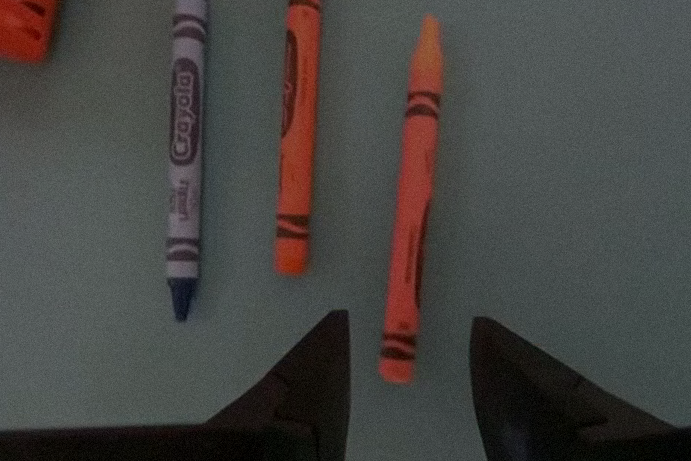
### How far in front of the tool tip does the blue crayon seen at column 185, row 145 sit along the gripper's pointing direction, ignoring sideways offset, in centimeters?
The fingertips would draw level with the blue crayon seen at column 185, row 145 after a forward move of 3.8 centimetres.

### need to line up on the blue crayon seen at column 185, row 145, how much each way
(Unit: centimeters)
To point right at the blue crayon seen at column 185, row 145, I need to shift 6.0 centimetres left and 3.9 centimetres up.

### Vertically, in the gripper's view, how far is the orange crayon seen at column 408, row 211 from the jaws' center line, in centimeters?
In the gripper's frame, the orange crayon seen at column 408, row 211 sits relative to its pointing line, up or down, at 2.4 centimetres up.

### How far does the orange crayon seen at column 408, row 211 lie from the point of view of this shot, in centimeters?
The depth at the orange crayon seen at column 408, row 211 is 12.2 centimetres.

